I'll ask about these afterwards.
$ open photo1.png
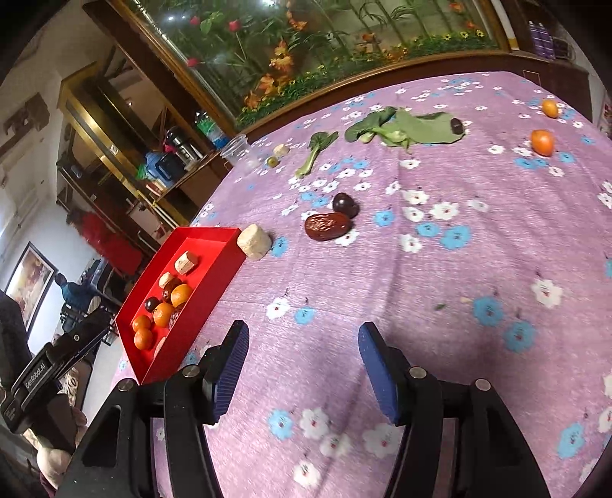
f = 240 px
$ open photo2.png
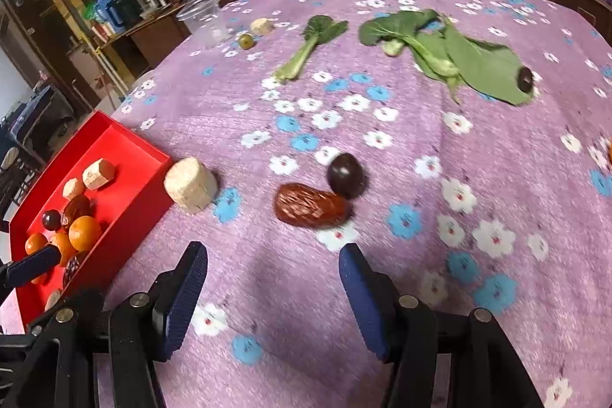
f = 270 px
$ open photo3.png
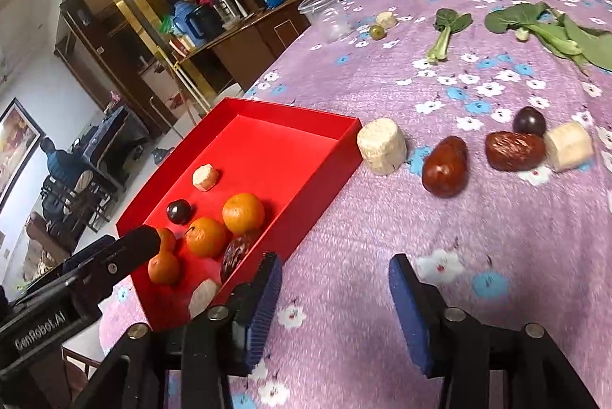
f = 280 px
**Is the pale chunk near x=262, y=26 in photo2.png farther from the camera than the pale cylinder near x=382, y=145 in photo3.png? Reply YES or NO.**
YES

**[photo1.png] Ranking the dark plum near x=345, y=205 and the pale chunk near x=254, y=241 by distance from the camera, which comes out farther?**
The pale chunk

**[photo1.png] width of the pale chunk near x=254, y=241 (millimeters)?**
39 mm

